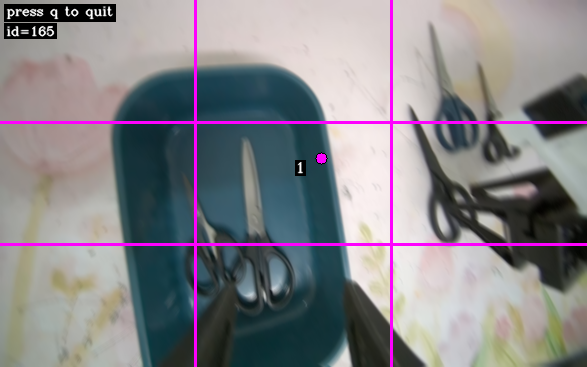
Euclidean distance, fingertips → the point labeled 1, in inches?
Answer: It measures 4.7in.
